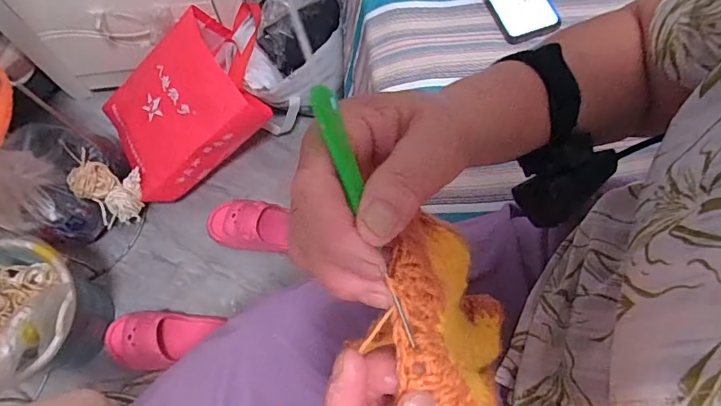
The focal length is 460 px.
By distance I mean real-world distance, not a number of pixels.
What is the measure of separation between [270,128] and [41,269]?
0.560m

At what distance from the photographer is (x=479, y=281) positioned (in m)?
0.401

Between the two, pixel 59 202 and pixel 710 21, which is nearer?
pixel 710 21

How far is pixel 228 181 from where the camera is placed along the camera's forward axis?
3.658 feet

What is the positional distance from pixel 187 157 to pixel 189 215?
0.653 ft

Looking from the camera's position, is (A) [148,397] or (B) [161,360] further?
(B) [161,360]

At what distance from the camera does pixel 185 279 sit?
3.363 feet

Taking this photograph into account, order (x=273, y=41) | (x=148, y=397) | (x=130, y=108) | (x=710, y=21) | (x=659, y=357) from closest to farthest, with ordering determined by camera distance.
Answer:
(x=659, y=357)
(x=710, y=21)
(x=148, y=397)
(x=273, y=41)
(x=130, y=108)

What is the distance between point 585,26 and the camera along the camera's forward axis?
332 mm

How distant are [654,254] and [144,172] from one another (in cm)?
97.3

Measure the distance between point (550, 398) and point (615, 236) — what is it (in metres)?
0.138

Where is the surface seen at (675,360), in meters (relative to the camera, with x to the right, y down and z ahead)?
(0.135, 0.068, 0.198)

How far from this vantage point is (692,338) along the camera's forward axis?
0.633ft

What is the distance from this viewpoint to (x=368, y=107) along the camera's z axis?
0.193m

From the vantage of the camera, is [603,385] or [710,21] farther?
[603,385]

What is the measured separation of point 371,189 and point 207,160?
87.2 centimetres

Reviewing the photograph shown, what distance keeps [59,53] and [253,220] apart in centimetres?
61.7

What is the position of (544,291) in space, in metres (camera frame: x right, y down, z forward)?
(0.153, 0.074, 0.383)

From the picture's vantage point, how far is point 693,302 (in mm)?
197

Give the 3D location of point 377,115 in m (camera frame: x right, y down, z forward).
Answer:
(0.007, -0.037, 0.193)

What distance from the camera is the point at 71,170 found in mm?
993

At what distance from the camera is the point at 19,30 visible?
39.72 inches

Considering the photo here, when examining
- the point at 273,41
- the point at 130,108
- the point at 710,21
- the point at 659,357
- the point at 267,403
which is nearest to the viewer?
the point at 659,357
